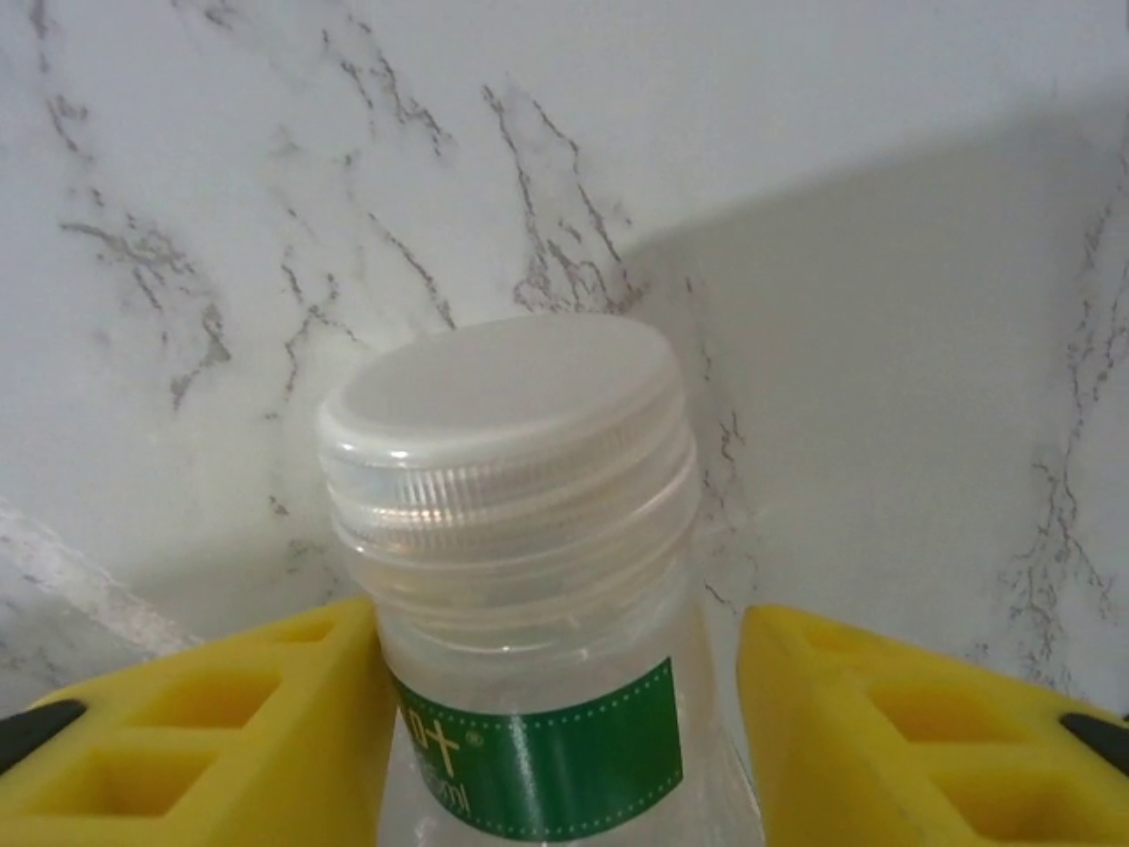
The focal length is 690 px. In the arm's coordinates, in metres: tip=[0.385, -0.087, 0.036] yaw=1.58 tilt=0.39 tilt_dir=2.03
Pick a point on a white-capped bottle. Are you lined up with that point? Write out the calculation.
White-capped bottle: at (508, 530)
Going straight down, the gripper lands at: (569, 635)
Gap right in the picture ≈ -0.011 m
Gap up in the picture ≈ 0.024 m
Picture right, in the arm's axes = (cos(yaw), sin(yaw)) = (cos(1.58), sin(1.58)) = (-0.009, 1.000)
Picture up, in the arm's axes = (-sin(yaw), cos(yaw)) = (-1.000, -0.009)
Move = gap right × picture right + gap up × picture up = -0.011 × (-0.009, 1.000) + 0.024 × (-1.000, -0.009) = (-0.024, -0.011) m
New position = tip + move = (0.385, -0.087) + (-0.024, -0.011) = (0.361, -0.098) m
Length of the move = √((-0.024)² + (-0.011)²) = 0.026 m
Lined up (within 0.02 m)? 0.026 ≥ 0.02, so no
